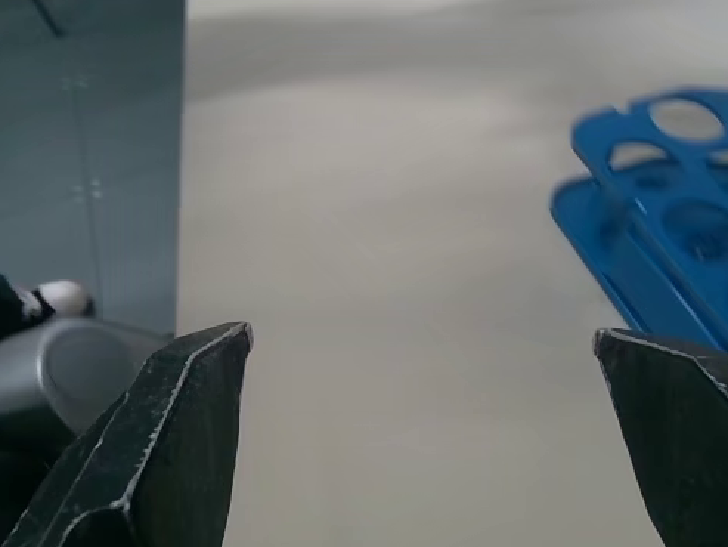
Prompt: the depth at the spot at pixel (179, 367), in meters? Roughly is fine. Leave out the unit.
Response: 0.07

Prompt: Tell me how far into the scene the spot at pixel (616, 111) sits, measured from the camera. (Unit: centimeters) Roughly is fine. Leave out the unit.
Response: 23

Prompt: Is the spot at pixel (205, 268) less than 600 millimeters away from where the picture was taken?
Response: Yes.

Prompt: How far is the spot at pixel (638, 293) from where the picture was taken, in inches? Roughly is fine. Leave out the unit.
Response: 9

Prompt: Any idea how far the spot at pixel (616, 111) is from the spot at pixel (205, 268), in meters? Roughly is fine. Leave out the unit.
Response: 0.18

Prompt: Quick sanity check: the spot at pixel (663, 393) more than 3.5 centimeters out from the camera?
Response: Yes.

